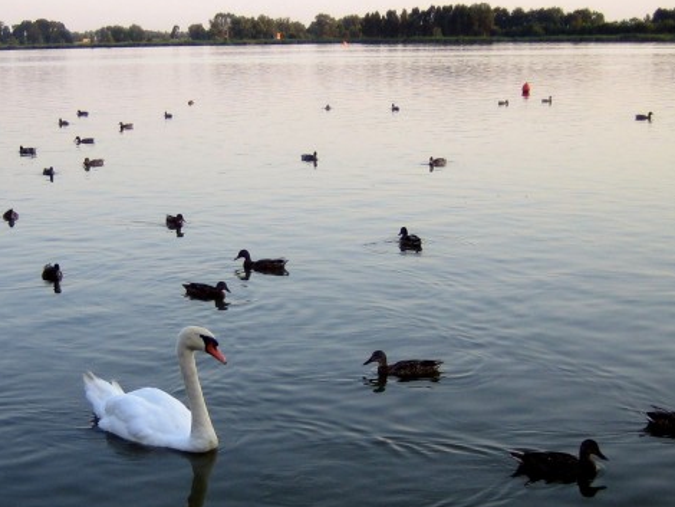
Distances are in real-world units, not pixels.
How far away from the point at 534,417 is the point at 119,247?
522 inches

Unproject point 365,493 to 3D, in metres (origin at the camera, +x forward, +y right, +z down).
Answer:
(10.39, 0.29, 2.48)

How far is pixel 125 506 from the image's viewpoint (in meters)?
10.3

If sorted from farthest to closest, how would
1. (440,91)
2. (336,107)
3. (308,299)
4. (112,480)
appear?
1. (440,91)
2. (336,107)
3. (308,299)
4. (112,480)

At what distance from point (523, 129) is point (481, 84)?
102ft

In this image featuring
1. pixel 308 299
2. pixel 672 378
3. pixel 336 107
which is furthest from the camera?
pixel 336 107

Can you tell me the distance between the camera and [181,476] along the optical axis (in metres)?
11.1

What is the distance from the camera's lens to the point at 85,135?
4718 cm

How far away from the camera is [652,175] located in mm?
32208

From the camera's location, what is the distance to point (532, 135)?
142 ft

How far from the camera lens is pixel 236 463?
11.3 meters

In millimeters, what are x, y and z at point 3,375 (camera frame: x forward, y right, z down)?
(14000, -4736, 1728)

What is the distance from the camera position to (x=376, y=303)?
58.6 feet

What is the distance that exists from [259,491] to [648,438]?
15.3 ft

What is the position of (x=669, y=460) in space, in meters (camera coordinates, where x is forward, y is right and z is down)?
(11.32, 3.66, 2.29)

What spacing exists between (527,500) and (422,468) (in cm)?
123

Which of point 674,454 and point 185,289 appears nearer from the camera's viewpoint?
point 674,454

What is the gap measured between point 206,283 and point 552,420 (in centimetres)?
923

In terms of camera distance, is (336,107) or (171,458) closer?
(171,458)

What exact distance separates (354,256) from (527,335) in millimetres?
6495

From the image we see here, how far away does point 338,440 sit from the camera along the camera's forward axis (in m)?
11.8

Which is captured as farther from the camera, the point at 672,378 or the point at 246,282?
the point at 246,282

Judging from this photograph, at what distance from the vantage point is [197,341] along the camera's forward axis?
12153 millimetres
